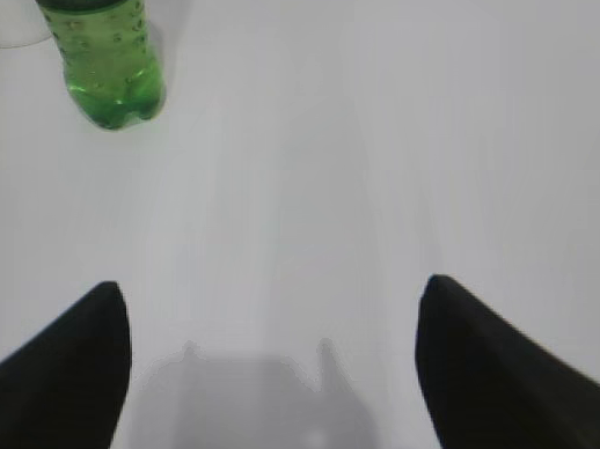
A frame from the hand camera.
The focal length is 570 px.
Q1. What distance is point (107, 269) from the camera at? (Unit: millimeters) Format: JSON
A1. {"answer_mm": 277}

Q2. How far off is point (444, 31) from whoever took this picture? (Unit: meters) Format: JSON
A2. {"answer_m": 0.388}

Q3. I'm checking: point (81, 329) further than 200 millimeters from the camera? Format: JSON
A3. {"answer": false}

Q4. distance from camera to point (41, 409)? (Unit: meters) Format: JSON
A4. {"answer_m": 0.080}

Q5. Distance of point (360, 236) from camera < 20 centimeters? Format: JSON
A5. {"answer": false}

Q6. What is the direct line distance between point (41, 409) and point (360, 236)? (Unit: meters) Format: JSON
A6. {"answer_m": 0.224}

